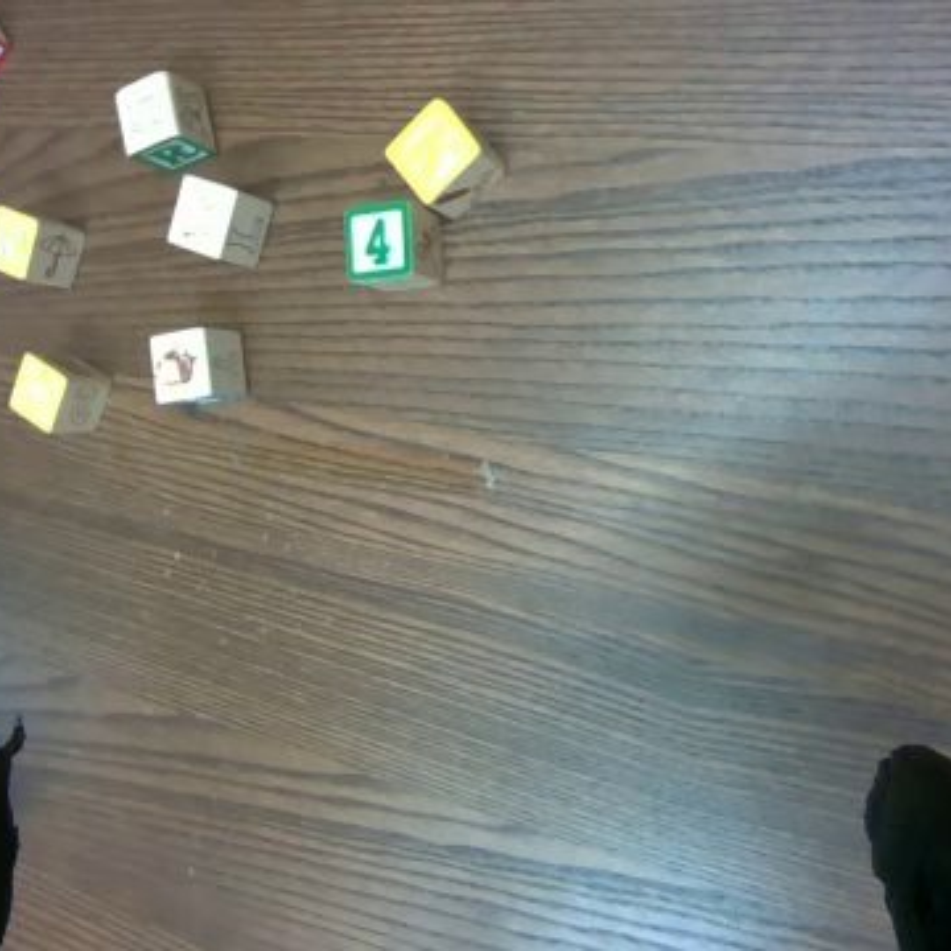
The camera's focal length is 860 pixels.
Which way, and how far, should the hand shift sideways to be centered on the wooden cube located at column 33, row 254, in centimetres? About 21.0 cm to the left.
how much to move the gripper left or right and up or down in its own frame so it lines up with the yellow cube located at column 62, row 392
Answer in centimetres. Move 19.3 cm to the left and 6.4 cm down.
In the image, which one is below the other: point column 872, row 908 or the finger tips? Point column 872, row 908 appears below the finger tips in the image.
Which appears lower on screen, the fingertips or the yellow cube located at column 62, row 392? The fingertips are lower in the photo.
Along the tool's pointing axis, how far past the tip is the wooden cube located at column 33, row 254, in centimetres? 34.4 cm more.
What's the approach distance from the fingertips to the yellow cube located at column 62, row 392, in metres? I'd say 0.313 m.
